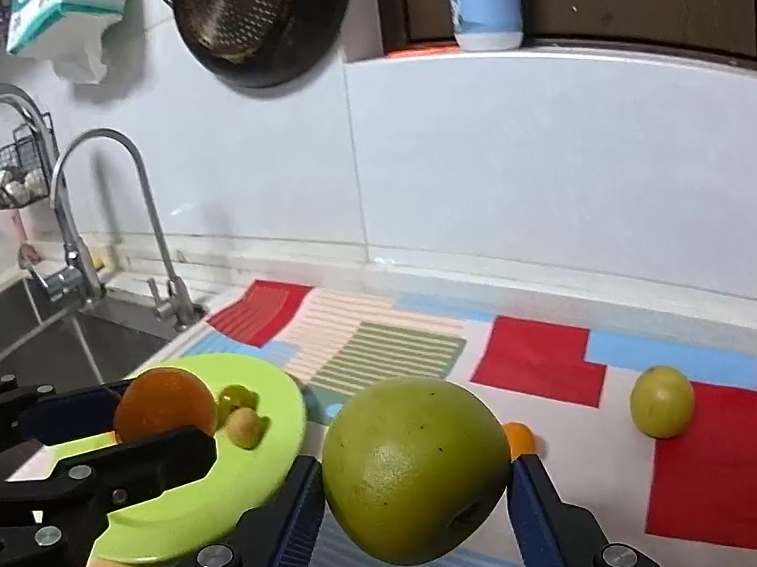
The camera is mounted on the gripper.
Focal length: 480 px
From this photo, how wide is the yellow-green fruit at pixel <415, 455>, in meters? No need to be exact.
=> Somewhere near 0.04m.
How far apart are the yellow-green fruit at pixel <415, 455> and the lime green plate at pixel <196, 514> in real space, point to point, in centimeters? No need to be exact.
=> ~24cm
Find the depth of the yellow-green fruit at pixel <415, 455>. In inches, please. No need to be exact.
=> It's roughly 4in from the lens.
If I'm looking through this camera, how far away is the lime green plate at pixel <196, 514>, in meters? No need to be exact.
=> Maybe 0.27m.
